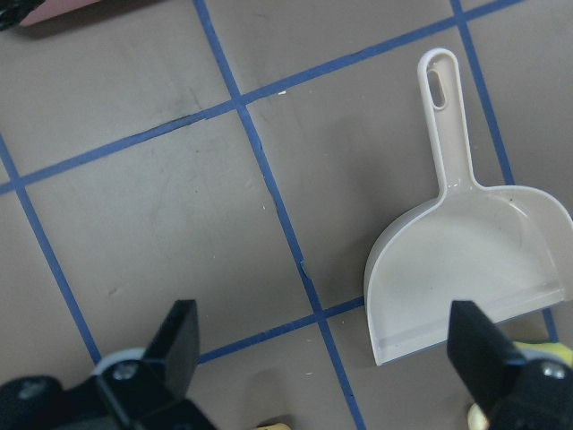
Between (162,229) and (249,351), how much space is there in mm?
156

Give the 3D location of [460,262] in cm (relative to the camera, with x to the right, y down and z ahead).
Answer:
(17.9, 5.2, 43.6)

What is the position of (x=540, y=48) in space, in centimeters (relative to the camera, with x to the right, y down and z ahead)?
(26.2, -17.3, 43.2)

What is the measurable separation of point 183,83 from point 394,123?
218 mm

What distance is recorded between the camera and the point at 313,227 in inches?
16.98

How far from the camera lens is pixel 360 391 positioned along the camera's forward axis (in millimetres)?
442

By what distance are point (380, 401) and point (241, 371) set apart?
15.2 cm

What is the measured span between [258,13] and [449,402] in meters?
0.45

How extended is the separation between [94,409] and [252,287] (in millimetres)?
340

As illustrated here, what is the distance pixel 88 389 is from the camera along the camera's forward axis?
0.10m

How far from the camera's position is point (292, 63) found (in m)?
0.42

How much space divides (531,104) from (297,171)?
0.842 feet

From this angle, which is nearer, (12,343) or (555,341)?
(12,343)

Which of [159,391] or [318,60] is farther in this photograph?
[318,60]

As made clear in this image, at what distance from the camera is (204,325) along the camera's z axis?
431mm

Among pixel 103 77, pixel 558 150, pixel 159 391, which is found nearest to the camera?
pixel 159 391

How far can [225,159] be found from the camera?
1.383 ft

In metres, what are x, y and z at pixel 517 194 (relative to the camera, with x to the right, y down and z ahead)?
(0.224, -0.019, 0.407)

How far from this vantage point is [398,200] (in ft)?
1.43

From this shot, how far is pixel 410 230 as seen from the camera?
434mm

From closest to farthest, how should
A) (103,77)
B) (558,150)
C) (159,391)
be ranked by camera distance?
(159,391) → (103,77) → (558,150)

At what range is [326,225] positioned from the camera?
43.2 cm

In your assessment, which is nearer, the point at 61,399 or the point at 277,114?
the point at 61,399
